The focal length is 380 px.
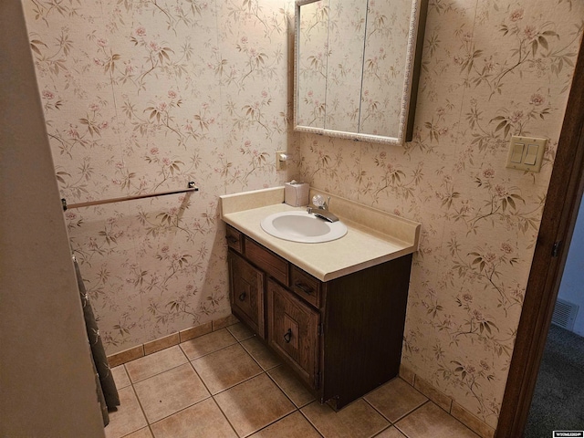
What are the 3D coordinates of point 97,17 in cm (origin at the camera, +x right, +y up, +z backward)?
(-81, 84, -157)

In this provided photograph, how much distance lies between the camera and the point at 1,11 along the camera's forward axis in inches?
16.7

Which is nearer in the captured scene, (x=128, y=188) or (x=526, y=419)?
(x=526, y=419)

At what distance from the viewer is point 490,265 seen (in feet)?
4.74

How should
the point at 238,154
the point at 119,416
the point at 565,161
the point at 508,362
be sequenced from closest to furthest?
the point at 565,161 → the point at 508,362 → the point at 119,416 → the point at 238,154

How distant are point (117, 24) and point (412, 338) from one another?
196 centimetres

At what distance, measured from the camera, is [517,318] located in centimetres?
140

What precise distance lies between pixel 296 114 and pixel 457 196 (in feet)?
3.44

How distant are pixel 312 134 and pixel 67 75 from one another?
1235 mm

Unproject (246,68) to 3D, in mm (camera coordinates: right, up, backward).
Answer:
(-239, 794, -1984)

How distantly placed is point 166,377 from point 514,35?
2.12 m

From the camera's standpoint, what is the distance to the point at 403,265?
1727 mm

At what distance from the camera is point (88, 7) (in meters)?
1.54

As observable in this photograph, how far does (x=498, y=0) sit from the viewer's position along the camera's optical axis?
4.17 ft

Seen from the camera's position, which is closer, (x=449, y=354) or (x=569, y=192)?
(x=569, y=192)

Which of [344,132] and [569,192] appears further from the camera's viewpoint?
[344,132]

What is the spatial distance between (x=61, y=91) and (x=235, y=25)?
2.87ft

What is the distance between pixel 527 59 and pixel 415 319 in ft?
3.83

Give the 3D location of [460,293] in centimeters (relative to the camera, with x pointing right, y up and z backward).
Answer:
(71, -31, -157)

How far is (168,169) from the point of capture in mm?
1896

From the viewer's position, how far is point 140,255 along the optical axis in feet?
6.35

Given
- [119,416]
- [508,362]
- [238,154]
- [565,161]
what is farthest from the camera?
[238,154]

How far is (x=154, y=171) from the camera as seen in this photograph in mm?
1860
